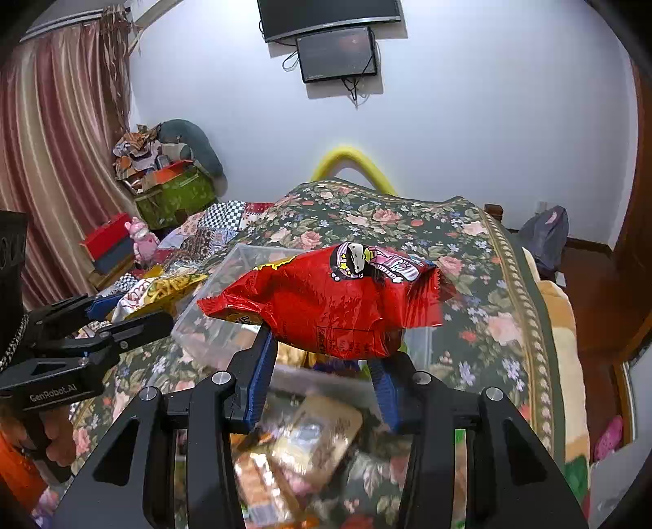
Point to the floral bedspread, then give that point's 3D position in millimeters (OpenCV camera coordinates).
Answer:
(468, 285), at (234, 23, 344)

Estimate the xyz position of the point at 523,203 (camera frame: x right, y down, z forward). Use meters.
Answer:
(1.262, -0.412, 1.128)

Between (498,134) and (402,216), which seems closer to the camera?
(402,216)

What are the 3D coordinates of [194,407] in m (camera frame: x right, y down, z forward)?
(-0.037, 0.041, 0.060)

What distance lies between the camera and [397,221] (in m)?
0.556

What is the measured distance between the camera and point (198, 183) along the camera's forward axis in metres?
1.530

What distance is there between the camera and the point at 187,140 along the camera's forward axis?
1.363m

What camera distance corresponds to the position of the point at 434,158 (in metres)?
1.191

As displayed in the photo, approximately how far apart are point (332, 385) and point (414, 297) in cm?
14.1

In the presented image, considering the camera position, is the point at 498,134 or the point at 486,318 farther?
the point at 498,134

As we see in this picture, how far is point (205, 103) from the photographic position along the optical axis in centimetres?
130.2

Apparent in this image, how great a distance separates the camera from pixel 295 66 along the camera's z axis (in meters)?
1.057

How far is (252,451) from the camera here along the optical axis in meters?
0.174

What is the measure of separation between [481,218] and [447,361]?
0.388 meters

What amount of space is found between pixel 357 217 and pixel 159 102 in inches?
76.20

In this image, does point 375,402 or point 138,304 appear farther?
point 375,402

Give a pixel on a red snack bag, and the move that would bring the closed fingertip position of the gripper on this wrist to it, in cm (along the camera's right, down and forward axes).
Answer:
(330, 301), offset (0.3, -2.6, -4.2)

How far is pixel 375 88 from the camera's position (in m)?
1.041

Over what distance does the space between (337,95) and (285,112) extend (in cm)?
32.4
